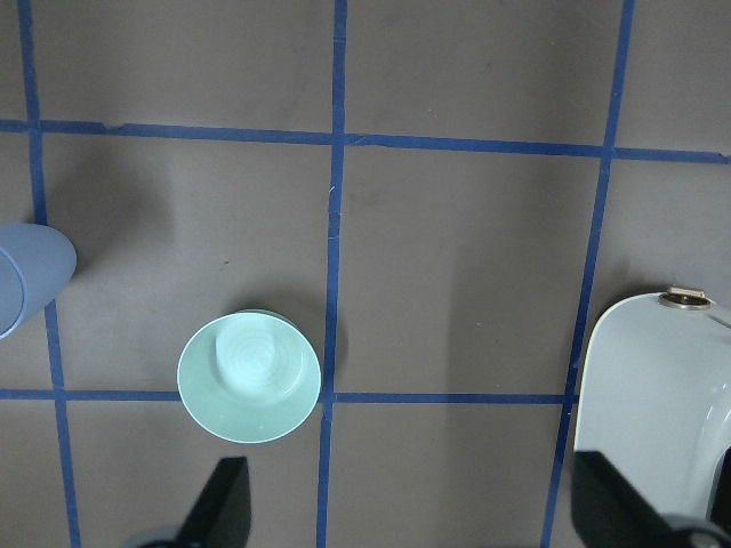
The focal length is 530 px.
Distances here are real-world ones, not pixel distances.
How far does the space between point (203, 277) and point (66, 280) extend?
108mm

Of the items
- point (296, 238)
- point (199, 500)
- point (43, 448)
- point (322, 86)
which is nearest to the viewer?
point (199, 500)

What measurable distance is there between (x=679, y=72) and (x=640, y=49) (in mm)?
41

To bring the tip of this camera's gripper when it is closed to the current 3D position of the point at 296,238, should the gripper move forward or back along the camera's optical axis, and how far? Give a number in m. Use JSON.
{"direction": "forward", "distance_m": 0.302}

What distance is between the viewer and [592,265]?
0.489m

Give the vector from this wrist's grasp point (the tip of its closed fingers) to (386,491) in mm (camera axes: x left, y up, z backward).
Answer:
(-7, -161, -373)

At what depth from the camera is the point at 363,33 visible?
0.426 meters

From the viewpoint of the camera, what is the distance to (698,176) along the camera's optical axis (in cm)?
47.5

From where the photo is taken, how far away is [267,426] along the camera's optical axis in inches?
18.47

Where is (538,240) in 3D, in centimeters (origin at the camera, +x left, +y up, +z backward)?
(-15.4, 3.0, -47.9)

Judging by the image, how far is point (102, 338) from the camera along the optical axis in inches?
18.62

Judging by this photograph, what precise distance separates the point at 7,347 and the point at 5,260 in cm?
14.8

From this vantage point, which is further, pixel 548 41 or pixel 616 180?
pixel 616 180

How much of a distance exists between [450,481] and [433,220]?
0.266 meters

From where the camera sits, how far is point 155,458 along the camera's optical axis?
0.506m

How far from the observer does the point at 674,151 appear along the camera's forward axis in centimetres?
46.8

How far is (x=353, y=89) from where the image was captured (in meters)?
0.436

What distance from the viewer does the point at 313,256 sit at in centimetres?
46.8

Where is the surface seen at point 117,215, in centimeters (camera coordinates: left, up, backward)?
(21.1, 5.0, -44.7)

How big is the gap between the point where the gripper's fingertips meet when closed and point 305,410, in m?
0.312

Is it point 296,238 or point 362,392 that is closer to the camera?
point 296,238

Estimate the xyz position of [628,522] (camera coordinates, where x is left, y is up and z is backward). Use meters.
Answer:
(-0.056, -0.053, -0.113)

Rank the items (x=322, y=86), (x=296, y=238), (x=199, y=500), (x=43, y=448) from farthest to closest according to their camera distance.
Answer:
1. (x=43, y=448)
2. (x=296, y=238)
3. (x=322, y=86)
4. (x=199, y=500)

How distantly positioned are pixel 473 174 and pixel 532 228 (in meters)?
0.075

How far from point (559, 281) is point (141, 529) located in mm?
472

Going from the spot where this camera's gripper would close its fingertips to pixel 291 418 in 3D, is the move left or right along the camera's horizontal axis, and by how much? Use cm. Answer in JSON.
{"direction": "left", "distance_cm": 7.8}

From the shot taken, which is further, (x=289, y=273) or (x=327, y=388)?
(x=327, y=388)
